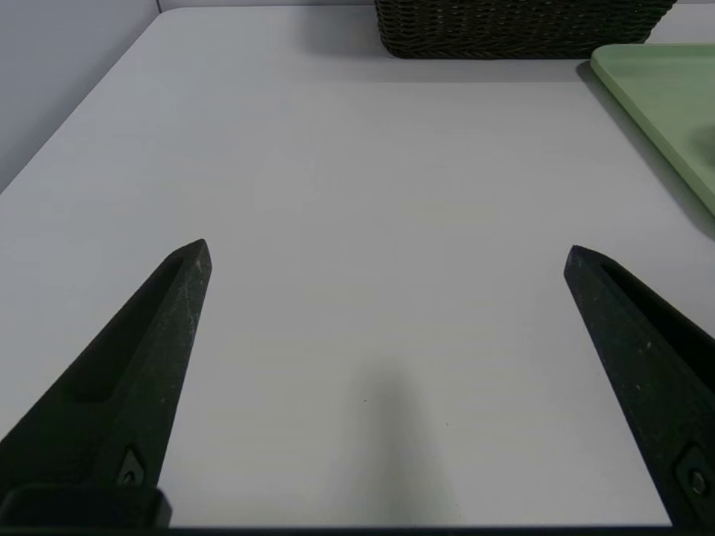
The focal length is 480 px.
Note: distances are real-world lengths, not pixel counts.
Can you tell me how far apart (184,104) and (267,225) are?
0.582 feet

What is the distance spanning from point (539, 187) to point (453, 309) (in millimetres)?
119

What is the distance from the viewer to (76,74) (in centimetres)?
40.5

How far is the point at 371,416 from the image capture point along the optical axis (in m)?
0.190

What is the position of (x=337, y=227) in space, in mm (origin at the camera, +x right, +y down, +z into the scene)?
(-11, -23, 273)

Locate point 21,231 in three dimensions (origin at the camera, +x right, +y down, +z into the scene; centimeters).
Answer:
(-19.5, -2.1, 27.3)

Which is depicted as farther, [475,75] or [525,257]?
[475,75]

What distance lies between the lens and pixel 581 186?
0.299 m

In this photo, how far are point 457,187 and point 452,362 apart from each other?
131 millimetres

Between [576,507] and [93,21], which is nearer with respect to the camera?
[576,507]

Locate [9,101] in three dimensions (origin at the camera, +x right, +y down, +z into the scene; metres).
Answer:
(-0.242, -0.116, 0.326)

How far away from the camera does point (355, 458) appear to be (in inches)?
6.99

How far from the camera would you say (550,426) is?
0.186 m

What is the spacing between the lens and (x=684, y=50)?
428mm

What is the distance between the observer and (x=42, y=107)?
0.361m

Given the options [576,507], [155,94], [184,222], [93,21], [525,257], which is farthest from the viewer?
[93,21]

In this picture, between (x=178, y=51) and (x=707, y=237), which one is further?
(x=178, y=51)

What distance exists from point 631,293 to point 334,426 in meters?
0.122

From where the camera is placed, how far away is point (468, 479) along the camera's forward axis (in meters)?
0.172

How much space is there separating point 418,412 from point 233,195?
0.178 m

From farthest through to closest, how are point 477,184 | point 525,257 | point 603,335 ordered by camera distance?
1. point 477,184
2. point 525,257
3. point 603,335

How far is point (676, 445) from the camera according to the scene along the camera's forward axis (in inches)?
3.26

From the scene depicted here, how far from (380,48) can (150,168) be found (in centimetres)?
26.3
